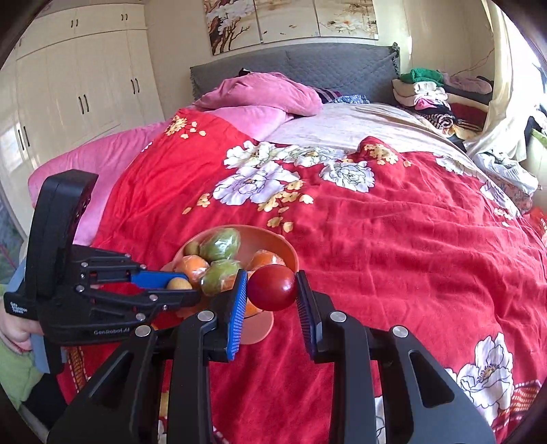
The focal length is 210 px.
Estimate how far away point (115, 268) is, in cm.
15.4
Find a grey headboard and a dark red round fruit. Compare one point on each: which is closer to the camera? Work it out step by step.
Grey headboard: pixel (350, 68), depth ≈ 139.0 cm
Dark red round fruit: pixel (272, 286), depth ≈ 10.8 cm
Comparison: 10.8 < 139.0
Answer: dark red round fruit
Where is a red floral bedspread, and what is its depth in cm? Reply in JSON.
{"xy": [411, 239], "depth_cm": 21.7}
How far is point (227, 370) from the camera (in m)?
0.145
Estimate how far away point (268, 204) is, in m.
0.313
